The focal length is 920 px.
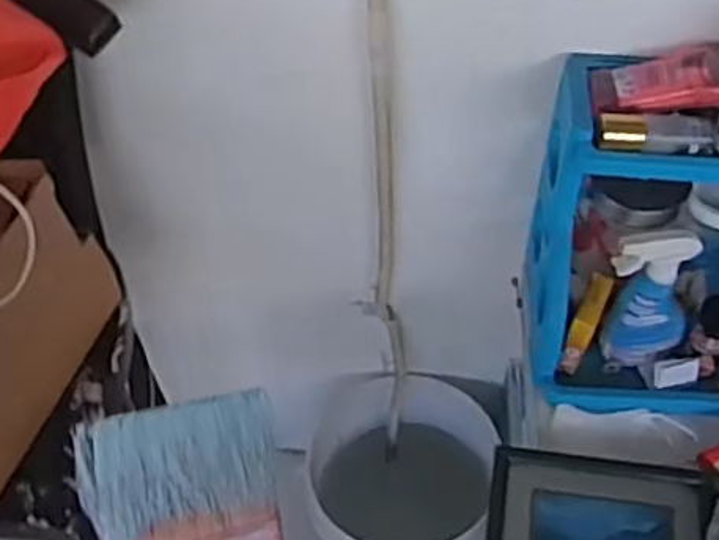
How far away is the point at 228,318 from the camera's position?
1.38 metres

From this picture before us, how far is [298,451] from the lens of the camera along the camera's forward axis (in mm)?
1484

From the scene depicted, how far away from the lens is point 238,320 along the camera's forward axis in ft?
4.52

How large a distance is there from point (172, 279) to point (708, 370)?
740mm

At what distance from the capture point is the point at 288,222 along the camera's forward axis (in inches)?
49.25

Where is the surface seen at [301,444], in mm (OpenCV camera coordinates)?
(-93, 282, 1482)

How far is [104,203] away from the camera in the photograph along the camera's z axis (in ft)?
4.06

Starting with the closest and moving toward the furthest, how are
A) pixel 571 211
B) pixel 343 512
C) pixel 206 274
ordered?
1. pixel 571 211
2. pixel 206 274
3. pixel 343 512

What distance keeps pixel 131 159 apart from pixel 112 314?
0.24 metres

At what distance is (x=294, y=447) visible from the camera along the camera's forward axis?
1.48 m

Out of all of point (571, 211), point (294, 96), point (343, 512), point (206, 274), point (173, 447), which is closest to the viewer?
point (173, 447)

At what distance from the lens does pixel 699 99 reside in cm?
88.5

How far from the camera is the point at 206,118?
3.733ft

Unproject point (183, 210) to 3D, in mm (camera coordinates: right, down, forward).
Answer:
(-235, -80, 1247)

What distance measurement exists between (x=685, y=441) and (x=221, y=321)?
27.32 inches

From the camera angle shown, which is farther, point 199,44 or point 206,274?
point 206,274

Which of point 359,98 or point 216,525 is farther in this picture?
point 359,98

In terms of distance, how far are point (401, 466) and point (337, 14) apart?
2.854ft

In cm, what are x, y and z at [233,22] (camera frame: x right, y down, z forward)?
(-13.7, -27.1, 102.1)

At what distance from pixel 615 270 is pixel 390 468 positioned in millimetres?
728

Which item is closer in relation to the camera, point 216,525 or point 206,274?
point 216,525

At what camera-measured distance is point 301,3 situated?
3.236 ft

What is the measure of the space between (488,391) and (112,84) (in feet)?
2.42
